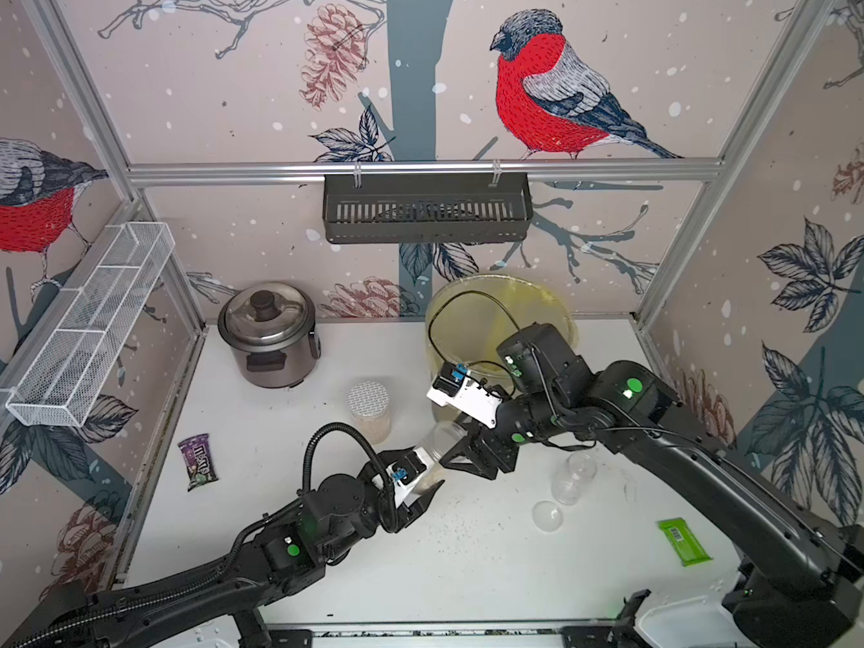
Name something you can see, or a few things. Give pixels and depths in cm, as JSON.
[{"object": "clear plastic jar lid", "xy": [545, 515], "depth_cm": 90.8}, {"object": "black hanging wire basket", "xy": [397, 208], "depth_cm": 108.0}, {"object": "white wire mesh shelf", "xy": [139, 248], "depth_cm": 94.7}, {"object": "silver rice cooker", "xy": [268, 327], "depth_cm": 98.7}, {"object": "purple M&M's candy packet", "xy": [200, 470], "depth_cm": 94.7}]
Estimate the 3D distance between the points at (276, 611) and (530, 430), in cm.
56.4
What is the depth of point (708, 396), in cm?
100.6
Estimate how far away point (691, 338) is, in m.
1.10
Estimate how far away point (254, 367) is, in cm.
98.2
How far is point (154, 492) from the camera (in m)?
0.94
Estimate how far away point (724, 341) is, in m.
0.94
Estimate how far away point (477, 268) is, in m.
1.18
